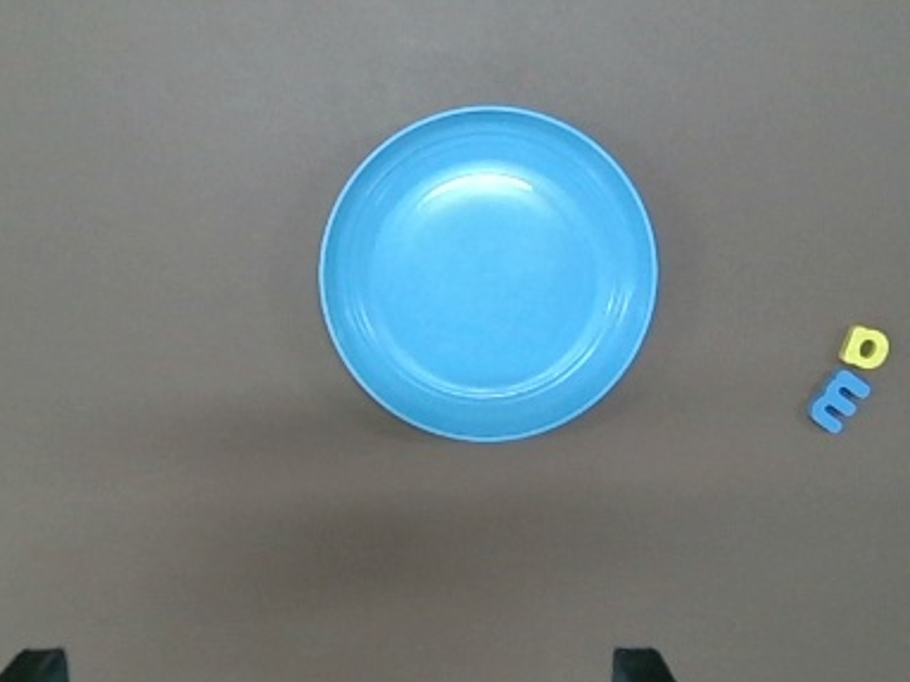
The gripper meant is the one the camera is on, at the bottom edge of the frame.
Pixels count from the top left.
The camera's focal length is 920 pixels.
The left/right gap between the gripper fingers and the blue plate at (485, 250) measures 2.4 inches to the right.
For the jaws to point directly at the blue plate at (485, 250), the camera frame direction is up.
Measured along the approach axis, the fingertips are short of the blue plate at (485, 250) by 15.7 inches.
